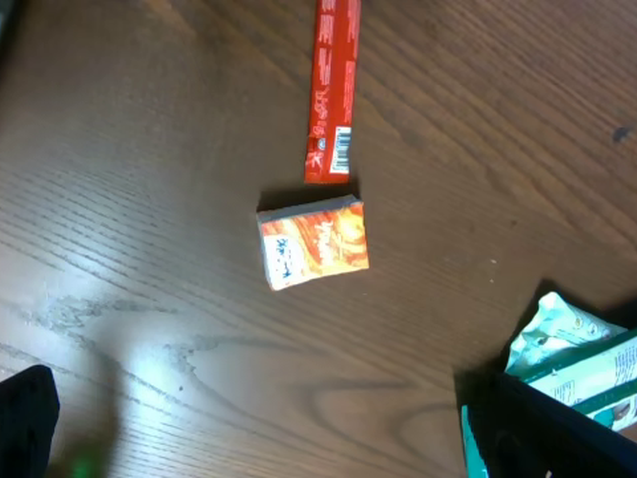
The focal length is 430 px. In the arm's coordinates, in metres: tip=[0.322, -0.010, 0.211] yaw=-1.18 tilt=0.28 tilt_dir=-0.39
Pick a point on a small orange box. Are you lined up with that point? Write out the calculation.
Small orange box: pixel (313, 233)
Where the gripper would land: (195, 207)
Error right in the picture ≈ 0.078 m
Error up in the picture ≈ -0.014 m
Picture right, in the arm's axes = (cos(yaw), sin(yaw)) = (cos(-1.18), sin(-1.18)) = (0.381, -0.925)
Picture up, in the arm's axes = (-sin(yaw), cos(yaw)) = (0.925, 0.381)
Move = error right * picture right + error up * picture up = 0.078 * (0.381, -0.925) + (-0.014) * (0.925, 0.381) = (0.017, -0.077) m
Target = tip + move = (0.322, -0.010) + (0.017, -0.077) = (0.339, -0.087) m
Distance to move = sqrt(0.017^2 + (-0.077)^2) = 0.079 m
Lined up (within 0.02 m)? 0.079 >= 0.02, so no
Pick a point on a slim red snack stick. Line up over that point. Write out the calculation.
Slim red snack stick: pixel (337, 28)
Where the gripper would land: (195, 207)
Error right in the picture ≈ 0.096 m
Error up in the picture ≈ 0.120 m
Picture right, in the arm's axes = (cos(yaw), sin(yaw)) = (cos(-1.18), sin(-1.18)) = (0.381, -0.925)
Picture up, in the arm's axes = (-sin(yaw), cos(yaw)) = (0.925, 0.381)
Move = error right * picture right + error up * picture up = 0.096 * (0.381, -0.925) + 0.120 * (0.925, 0.381) = (0.148, -0.043) m
Target = tip + move = (0.322, -0.010) + (0.148, -0.043) = (0.470, -0.053) m
Distance to move = sqrt(0.148^2 + (-0.043)^2) = 0.154 m
Lined up already (within 0.02 m)? 0.154 >= 0.02, so no
